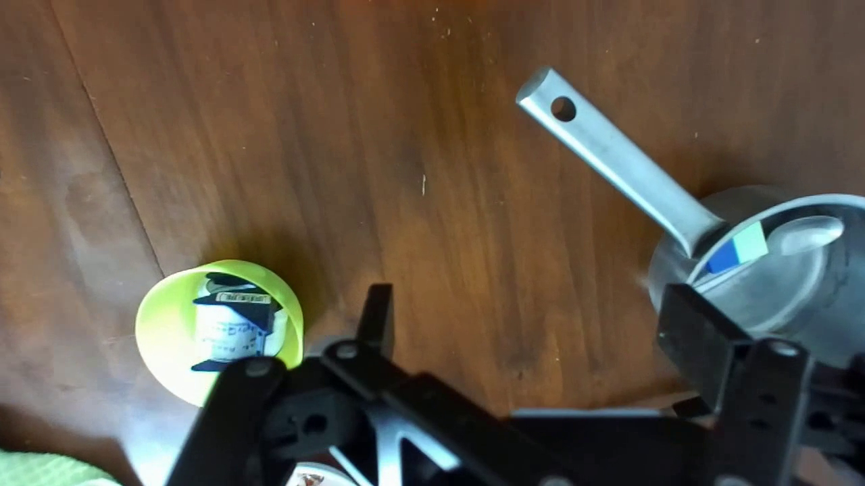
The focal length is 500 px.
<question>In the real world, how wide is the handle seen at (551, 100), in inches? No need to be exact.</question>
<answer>Around 1 in across.</answer>
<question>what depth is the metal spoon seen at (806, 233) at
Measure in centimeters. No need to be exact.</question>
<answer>Its depth is about 34 cm.</answer>
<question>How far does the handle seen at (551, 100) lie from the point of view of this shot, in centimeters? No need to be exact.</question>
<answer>About 24 cm.</answer>
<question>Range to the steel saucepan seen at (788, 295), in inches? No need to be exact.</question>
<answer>About 15 in.</answer>
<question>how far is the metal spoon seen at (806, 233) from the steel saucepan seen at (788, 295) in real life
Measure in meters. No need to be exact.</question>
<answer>Best guess: 0.06 m.</answer>
